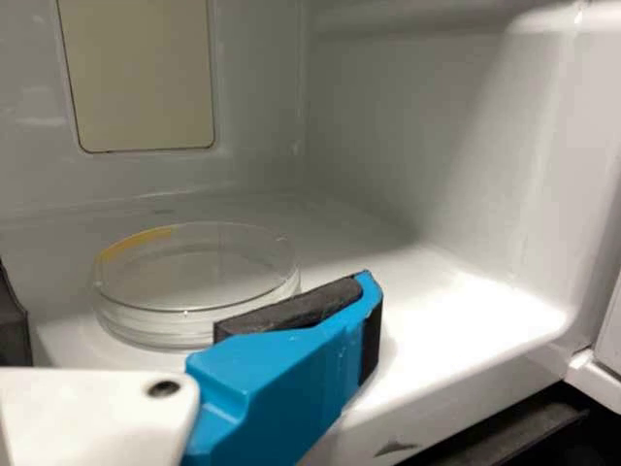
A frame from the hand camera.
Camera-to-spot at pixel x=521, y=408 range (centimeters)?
20.5 centimeters.

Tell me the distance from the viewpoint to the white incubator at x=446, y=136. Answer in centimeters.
24.5 centimeters.

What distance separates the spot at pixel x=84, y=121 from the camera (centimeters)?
32.7 centimeters.

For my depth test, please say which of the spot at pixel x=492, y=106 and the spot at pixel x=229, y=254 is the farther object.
The spot at pixel x=229, y=254.

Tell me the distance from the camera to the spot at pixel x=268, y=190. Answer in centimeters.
39.8 centimeters.

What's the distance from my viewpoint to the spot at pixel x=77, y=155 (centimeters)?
33.1 centimeters.

